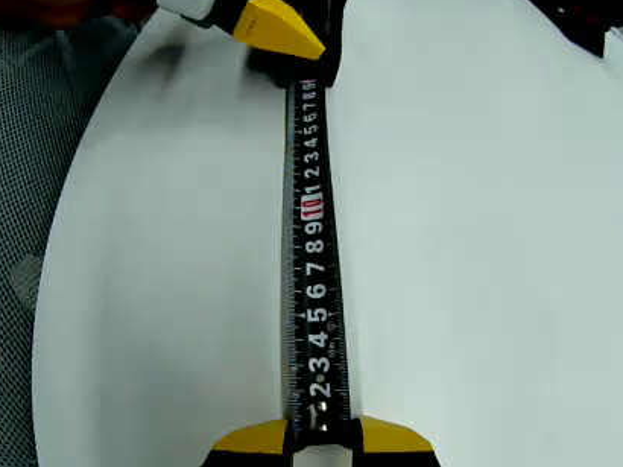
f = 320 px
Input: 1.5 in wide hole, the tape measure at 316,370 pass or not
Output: Yes
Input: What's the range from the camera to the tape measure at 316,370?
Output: 11.2 cm
